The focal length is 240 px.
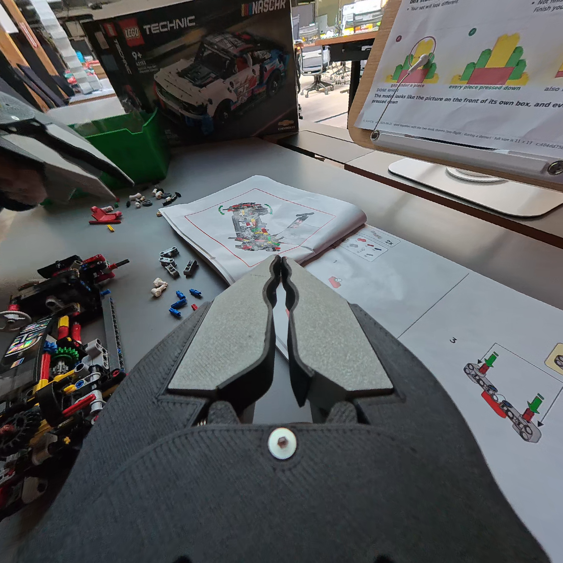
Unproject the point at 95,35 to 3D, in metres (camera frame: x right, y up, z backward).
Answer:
(-0.411, 0.543, -0.522)

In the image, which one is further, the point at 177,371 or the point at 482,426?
the point at 482,426

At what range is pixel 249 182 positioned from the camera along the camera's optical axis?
44.1 centimetres

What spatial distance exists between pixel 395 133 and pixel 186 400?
378 mm

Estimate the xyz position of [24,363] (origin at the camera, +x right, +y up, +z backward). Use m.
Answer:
(-0.169, -0.054, -0.155)

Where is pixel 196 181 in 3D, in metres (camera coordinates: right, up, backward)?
(-0.177, 0.209, -0.491)

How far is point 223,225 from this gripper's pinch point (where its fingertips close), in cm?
20.7

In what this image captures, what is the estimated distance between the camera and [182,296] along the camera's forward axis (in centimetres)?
25.3

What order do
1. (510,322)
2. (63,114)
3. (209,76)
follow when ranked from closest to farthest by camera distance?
(510,322)
(209,76)
(63,114)

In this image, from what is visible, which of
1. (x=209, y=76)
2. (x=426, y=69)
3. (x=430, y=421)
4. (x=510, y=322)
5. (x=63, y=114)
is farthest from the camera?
(x=63, y=114)

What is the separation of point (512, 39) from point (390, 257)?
0.239 meters

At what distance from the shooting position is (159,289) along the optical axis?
26.5 cm

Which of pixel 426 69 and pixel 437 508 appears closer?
pixel 437 508

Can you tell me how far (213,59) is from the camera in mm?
556

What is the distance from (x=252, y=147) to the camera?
60.5 cm

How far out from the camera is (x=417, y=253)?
0.255 meters

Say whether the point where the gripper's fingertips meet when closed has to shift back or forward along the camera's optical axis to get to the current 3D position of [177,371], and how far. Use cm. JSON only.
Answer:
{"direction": "back", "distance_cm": 8.4}

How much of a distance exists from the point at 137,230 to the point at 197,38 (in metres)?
0.490

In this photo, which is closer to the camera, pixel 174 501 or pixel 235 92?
pixel 174 501

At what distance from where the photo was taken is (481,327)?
7.41 inches

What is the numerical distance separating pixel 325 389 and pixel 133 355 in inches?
8.37

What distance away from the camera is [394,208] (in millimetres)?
328

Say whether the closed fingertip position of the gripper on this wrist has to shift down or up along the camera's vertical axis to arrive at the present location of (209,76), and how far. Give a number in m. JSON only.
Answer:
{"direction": "up", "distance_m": 0.487}

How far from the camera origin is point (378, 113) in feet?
1.083

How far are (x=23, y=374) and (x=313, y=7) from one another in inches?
261.05

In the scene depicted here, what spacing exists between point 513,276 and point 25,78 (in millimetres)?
3777

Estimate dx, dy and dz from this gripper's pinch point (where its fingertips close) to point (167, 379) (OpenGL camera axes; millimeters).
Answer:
(-32, -42, 86)
